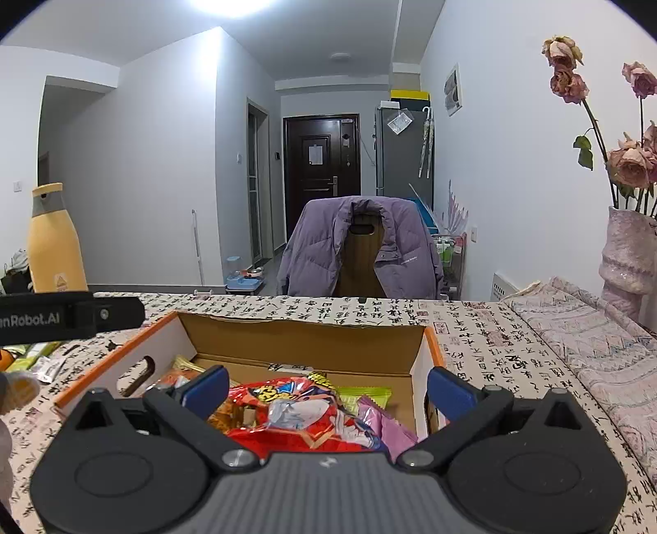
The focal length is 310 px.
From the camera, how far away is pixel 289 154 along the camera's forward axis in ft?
14.20

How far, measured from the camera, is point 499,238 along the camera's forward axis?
1.30 meters

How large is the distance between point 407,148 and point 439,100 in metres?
0.59

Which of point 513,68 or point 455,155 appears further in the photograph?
point 455,155

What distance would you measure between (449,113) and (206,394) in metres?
2.46

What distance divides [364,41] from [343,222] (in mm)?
2983

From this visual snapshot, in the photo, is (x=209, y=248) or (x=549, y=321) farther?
(x=209, y=248)

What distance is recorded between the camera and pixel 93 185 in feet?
8.23

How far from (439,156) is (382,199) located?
173.4cm

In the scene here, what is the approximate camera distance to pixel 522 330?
447 mm

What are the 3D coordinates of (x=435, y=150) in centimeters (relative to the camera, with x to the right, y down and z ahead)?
(99.6, -137.7, 252.1)

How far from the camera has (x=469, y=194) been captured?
171.5 cm

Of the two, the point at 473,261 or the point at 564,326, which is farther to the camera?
the point at 473,261

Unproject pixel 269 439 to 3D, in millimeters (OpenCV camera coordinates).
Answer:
(-35, 83, 164)

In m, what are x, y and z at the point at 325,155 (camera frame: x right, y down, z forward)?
(-0.069, -2.141, 4.303)

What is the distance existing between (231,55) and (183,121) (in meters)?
0.92

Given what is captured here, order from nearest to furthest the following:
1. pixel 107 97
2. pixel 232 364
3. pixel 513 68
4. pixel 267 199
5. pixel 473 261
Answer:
1. pixel 232 364
2. pixel 513 68
3. pixel 473 261
4. pixel 107 97
5. pixel 267 199

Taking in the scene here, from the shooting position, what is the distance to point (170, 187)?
8.168 ft

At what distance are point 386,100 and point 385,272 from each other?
4004mm

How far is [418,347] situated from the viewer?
338mm

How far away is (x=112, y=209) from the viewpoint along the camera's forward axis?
2.60 metres

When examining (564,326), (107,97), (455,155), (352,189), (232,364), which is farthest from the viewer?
(352,189)

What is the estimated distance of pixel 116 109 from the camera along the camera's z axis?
7.265 feet
